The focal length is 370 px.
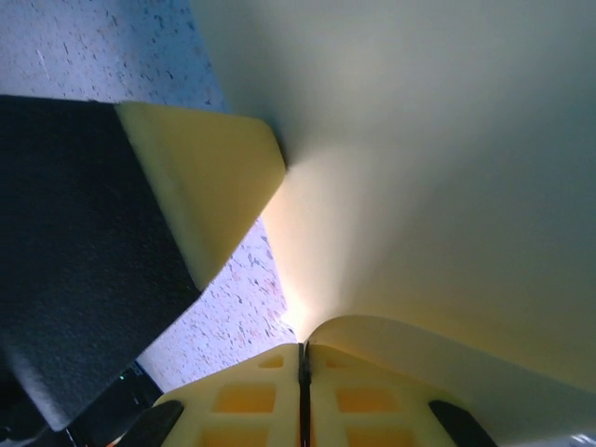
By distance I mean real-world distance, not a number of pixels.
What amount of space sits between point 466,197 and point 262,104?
0.054 metres

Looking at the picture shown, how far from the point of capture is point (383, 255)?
8.2cm

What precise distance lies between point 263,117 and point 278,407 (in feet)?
0.220

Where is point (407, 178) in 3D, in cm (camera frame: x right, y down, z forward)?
(2.1, -0.9, 7.0)

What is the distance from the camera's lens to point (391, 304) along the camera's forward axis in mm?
86

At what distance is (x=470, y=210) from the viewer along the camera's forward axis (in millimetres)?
63

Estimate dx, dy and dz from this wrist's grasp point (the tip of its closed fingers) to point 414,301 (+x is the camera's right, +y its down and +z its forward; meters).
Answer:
(0.024, -0.018, -0.013)

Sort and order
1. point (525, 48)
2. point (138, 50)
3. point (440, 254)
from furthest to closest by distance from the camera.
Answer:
point (138, 50) → point (440, 254) → point (525, 48)

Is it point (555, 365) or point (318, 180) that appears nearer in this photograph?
point (555, 365)

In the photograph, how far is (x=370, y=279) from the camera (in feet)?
0.288

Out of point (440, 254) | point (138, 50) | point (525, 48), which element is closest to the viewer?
point (525, 48)

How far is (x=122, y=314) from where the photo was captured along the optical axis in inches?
2.46

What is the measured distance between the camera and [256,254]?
0.122 metres

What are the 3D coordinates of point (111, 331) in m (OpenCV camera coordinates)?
(-0.032, 0.018, 0.062)

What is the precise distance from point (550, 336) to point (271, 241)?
74mm

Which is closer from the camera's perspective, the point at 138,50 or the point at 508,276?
the point at 508,276

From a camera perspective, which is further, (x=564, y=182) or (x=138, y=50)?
(x=138, y=50)

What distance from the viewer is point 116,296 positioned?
0.061 meters

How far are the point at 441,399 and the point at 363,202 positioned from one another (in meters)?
0.041

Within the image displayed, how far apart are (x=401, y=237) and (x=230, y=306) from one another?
0.322 feet

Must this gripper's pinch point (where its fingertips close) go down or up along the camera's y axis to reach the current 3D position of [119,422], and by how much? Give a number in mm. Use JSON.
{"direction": "down", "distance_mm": 164}

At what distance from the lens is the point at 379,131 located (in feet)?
0.230

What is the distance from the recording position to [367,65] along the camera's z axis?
6.7 centimetres

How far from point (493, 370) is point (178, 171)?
7.0 cm

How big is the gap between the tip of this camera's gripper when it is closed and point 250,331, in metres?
0.061

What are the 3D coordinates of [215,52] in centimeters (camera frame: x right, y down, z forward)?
(-2.3, -4.7, 9.7)

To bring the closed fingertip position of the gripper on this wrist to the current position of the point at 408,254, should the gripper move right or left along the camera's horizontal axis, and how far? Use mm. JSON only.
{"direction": "right", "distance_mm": 22}
